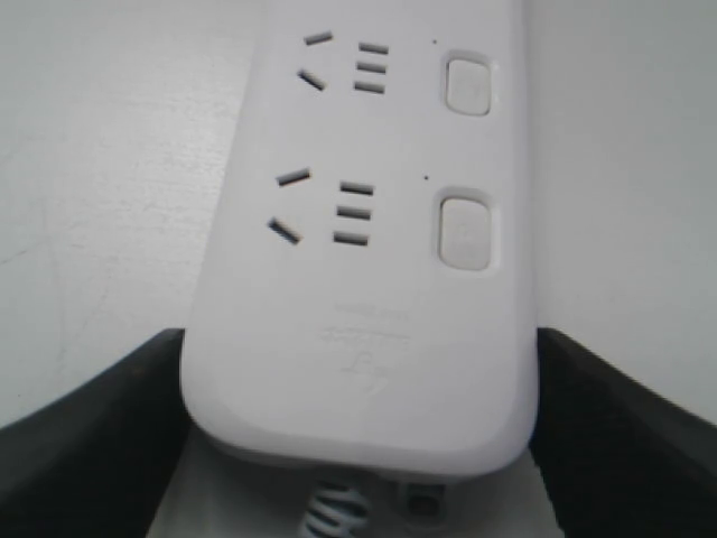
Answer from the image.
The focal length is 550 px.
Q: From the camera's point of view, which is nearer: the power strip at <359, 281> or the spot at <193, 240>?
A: The power strip at <359, 281>
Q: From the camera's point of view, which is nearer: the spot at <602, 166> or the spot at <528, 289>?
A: The spot at <528, 289>
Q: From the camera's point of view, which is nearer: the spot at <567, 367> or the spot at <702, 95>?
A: The spot at <567, 367>
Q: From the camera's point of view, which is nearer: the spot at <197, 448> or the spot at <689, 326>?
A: The spot at <197, 448>
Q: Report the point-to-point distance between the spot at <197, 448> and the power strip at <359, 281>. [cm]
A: 5.5 cm
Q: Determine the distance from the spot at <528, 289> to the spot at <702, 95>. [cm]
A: 11.6 cm
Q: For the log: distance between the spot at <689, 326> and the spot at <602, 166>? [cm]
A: 5.1 cm
